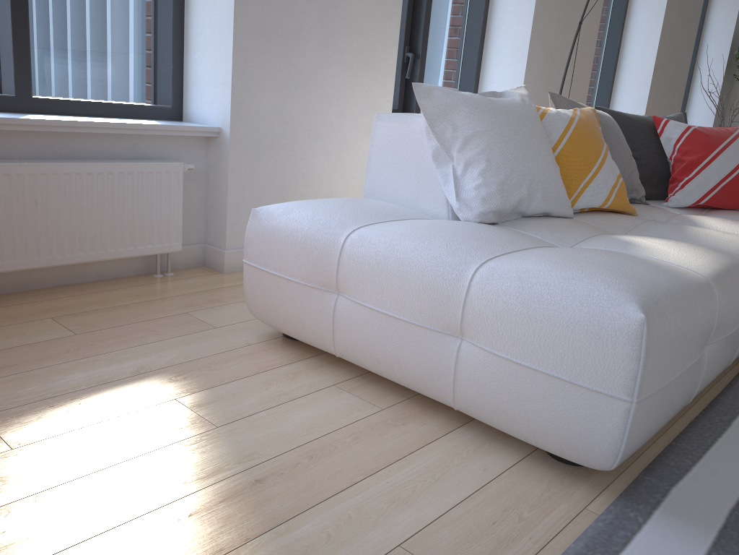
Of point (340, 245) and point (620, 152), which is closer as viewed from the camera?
point (340, 245)

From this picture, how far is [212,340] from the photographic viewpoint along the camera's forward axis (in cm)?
198

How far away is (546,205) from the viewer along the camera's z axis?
210cm

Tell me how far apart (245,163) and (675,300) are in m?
1.83

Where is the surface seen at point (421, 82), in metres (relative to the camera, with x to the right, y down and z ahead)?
(0.32, -1.20, 3.93)

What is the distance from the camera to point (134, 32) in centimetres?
267

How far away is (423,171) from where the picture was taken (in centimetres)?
215

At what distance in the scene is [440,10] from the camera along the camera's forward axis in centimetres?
410

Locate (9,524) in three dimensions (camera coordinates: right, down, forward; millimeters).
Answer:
(-615, 421, 1092)

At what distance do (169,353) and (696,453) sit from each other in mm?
1412

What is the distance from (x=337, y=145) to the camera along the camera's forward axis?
10.0 feet

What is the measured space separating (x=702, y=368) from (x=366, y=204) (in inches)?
40.9

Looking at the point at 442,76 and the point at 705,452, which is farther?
the point at 442,76

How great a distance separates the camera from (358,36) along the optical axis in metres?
2.98

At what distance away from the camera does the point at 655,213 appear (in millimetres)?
2556

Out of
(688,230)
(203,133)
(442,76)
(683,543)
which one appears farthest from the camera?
(442,76)

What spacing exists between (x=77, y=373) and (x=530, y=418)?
1148mm

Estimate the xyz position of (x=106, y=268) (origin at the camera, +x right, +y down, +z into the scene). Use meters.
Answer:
(-1.02, -0.03, 2.47)

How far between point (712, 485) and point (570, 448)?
340mm

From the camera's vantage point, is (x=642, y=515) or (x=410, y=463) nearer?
(x=642, y=515)

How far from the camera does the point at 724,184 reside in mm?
2819

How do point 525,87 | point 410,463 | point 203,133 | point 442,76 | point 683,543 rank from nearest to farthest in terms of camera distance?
point 683,543, point 410,463, point 525,87, point 203,133, point 442,76

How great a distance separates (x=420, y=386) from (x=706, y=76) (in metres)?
7.53
